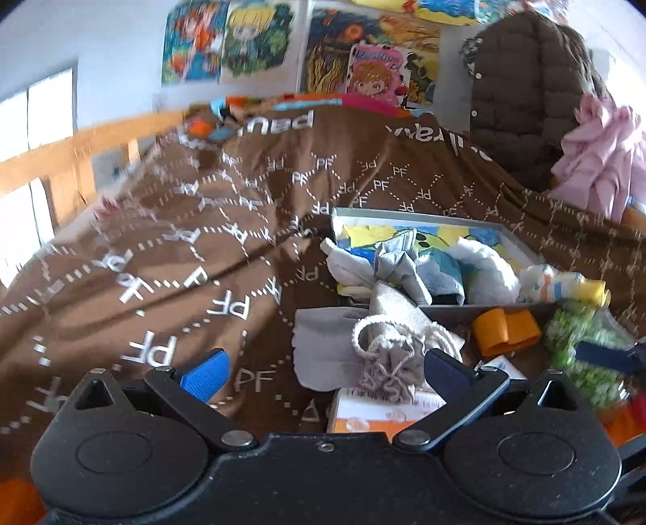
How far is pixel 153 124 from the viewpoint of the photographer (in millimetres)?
593

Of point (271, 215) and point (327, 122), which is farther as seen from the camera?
point (327, 122)

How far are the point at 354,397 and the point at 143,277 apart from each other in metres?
0.18

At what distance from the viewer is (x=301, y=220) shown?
19.04 inches

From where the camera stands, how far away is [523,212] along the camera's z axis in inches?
21.73

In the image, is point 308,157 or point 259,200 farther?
point 308,157

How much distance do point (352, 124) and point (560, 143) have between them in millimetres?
561

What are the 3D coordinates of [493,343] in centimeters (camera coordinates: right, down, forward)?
(17.8, 7.0, 28.2)

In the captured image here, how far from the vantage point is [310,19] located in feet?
2.63

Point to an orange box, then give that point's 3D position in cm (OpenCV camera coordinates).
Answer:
(380,416), at (3.3, 8.5, 17.1)

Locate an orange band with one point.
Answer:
[505, 331]

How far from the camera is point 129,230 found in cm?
28.1

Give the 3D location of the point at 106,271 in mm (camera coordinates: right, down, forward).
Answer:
(-181, -6, 200)

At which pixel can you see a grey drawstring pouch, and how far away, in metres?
(388, 355), 0.191 metres

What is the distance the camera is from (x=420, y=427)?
6.3 centimetres

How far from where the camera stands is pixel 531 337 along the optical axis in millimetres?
298

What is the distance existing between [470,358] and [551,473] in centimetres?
27.8

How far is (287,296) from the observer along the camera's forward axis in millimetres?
324

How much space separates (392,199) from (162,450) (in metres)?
0.58

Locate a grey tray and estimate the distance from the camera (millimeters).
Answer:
[521,246], 472 millimeters

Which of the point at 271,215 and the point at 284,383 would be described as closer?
the point at 284,383
